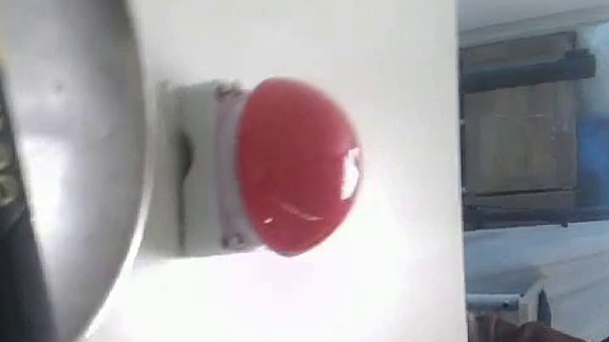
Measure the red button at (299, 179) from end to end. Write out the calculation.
Physical size ≈ 8.3 cm
Opposite edges: (299, 82), (299, 252)
Size in the image = 252 - 82 = 170 px
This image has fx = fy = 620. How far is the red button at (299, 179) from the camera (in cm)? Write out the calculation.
Distance from the camera = focal length · physical size / size in the image = 620 · 8.3 / 170 = 30.3 cm
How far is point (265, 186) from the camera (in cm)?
28.9
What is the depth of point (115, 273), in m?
0.247
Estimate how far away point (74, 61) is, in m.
0.238
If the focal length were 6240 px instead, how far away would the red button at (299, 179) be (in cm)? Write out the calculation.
Distance from the camera = focal length · physical size / size in the image = 6240 · 8.3 / 170 = 304.7 cm
